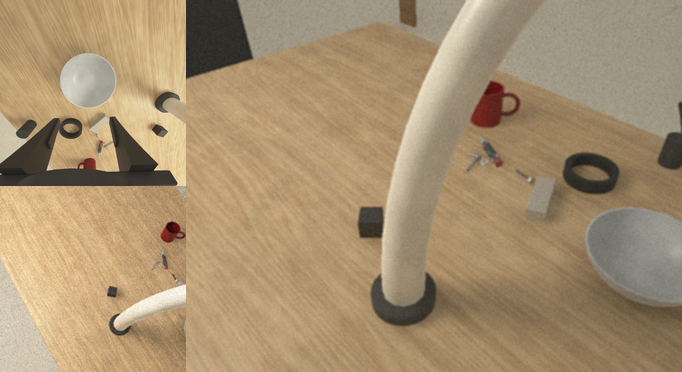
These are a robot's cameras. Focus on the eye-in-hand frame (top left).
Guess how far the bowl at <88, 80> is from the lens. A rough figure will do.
Roughly 31 centimeters
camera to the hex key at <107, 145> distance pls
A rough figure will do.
Roughly 44 centimeters
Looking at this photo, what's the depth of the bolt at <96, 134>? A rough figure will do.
Roughly 40 centimeters
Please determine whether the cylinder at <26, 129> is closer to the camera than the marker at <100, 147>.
Yep
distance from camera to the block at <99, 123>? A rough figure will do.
Roughly 36 centimeters
